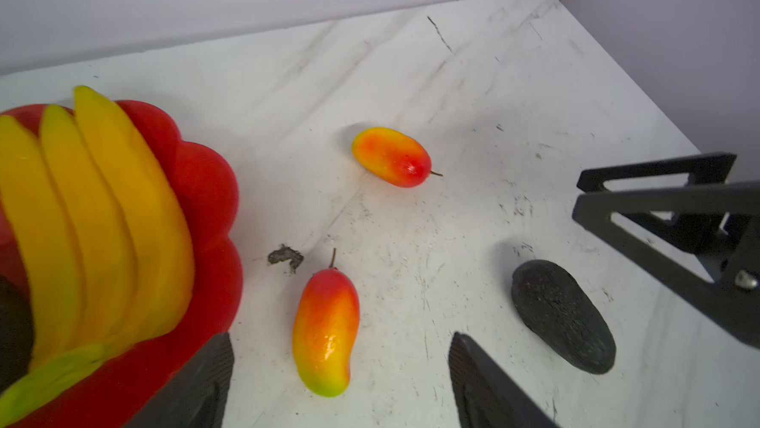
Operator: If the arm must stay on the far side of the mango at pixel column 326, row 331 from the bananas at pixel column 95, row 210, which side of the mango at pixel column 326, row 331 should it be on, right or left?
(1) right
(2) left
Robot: 1
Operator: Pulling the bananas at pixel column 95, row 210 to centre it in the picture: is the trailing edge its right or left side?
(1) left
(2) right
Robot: 1
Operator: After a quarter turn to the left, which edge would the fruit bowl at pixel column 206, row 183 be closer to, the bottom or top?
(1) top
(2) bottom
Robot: 2
